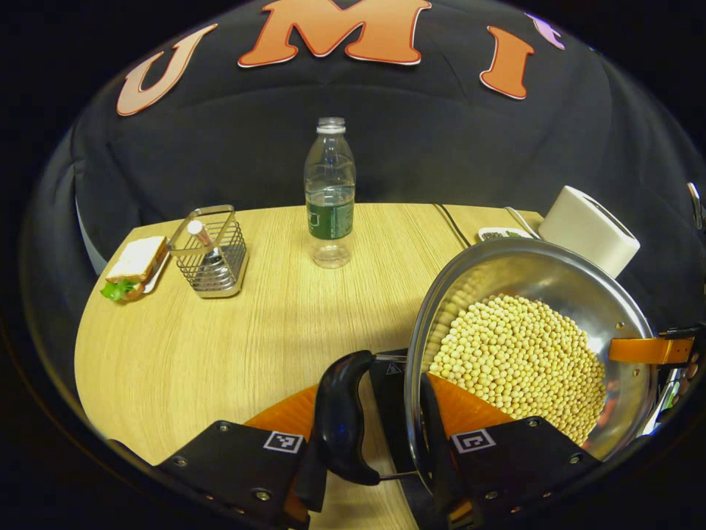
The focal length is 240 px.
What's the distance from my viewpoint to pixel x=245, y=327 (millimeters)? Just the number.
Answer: 248
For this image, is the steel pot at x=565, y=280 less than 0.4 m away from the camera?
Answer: yep
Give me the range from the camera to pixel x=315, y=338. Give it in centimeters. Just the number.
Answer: 24.5
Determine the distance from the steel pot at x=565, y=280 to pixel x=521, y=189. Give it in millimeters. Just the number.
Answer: 456
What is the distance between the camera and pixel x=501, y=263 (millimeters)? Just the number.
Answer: 178
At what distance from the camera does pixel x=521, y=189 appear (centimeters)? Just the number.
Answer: 48.1
